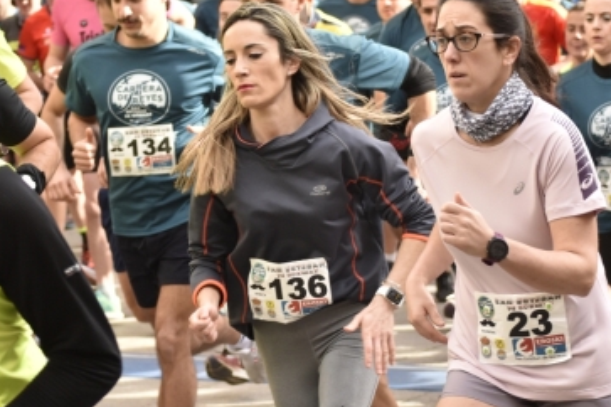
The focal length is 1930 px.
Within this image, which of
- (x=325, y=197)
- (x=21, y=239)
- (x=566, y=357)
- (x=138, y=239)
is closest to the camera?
(x=21, y=239)

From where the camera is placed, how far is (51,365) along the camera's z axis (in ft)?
11.5

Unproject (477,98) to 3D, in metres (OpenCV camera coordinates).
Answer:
(0.43, -0.26, 4.81)

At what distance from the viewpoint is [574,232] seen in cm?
463

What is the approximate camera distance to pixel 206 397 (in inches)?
349

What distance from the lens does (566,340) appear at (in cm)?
474

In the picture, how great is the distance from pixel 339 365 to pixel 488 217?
1.03 meters

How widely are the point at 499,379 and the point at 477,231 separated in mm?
537

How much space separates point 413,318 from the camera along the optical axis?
16.0 feet

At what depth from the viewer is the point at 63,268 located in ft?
11.5

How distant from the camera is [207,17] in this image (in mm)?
13455

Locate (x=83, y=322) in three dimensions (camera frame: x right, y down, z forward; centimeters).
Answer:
(-40, 21, 350)

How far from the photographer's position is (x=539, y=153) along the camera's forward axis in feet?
15.4

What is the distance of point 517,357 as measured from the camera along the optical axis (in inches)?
187

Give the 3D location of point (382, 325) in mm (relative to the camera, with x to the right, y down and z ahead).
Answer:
(209, 328, 5222)

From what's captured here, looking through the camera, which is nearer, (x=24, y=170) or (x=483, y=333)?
(x=483, y=333)

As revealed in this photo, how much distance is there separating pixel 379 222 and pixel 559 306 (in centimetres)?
124

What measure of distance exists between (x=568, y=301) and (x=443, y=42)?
721 mm

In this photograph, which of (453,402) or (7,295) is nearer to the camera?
(7,295)

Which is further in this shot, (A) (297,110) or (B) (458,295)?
(A) (297,110)

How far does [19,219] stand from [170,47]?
408cm

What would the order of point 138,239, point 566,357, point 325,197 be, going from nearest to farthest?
1. point 566,357
2. point 325,197
3. point 138,239
